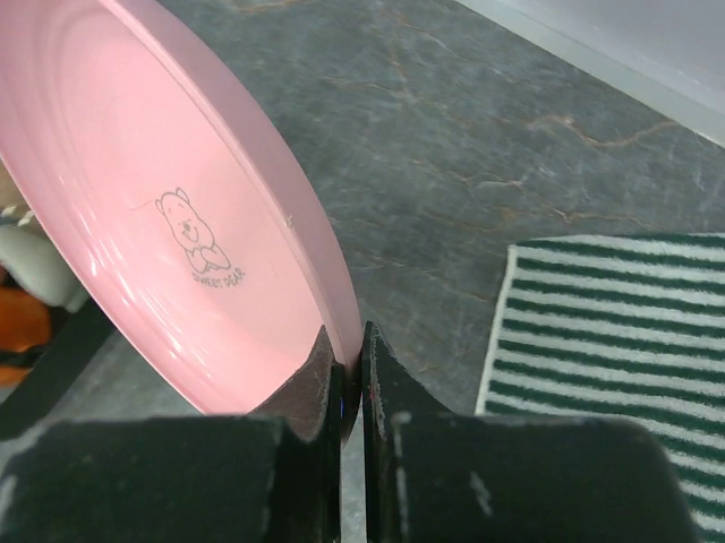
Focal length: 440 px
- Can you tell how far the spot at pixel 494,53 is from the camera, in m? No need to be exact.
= 0.38
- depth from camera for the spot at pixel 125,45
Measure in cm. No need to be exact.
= 14
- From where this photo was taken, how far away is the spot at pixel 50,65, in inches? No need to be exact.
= 6
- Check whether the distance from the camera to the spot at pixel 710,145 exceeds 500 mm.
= no
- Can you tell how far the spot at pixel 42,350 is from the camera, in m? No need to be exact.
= 0.36
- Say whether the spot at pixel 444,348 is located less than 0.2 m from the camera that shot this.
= no
